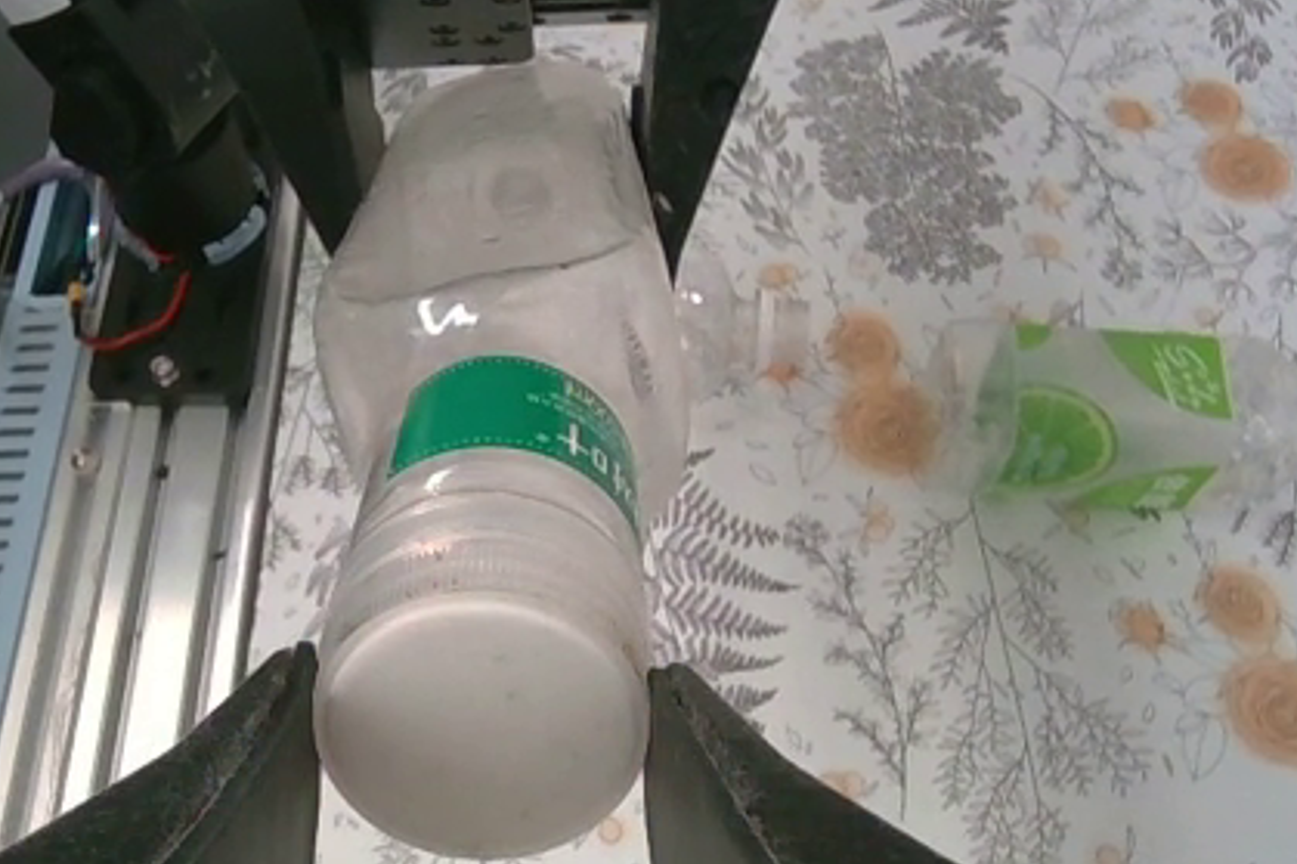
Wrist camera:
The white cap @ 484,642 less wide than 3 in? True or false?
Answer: True.
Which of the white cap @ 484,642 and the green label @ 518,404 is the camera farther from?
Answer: The green label.
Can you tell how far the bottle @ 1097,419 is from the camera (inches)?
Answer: 16.8 in.
